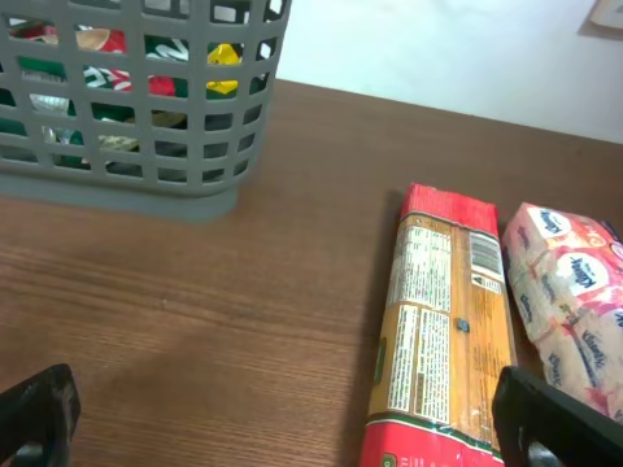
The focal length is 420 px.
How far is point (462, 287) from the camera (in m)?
0.29
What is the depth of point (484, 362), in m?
0.25
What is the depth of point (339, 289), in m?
0.31
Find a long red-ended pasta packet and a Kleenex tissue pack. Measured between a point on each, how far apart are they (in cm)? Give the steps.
Long red-ended pasta packet: at (439, 339), depth ~ 25.5 cm
Kleenex tissue pack: at (583, 305), depth ~ 26.5 cm
Gap across the image ~ 9.7 cm
Depth gap = 26.5 - 25.5 = 1.0 cm
Distance = sqrt(gap across the image**2 + depth gap**2) = sqrt(9.7**2 + 1.0**2) = 9.8 cm
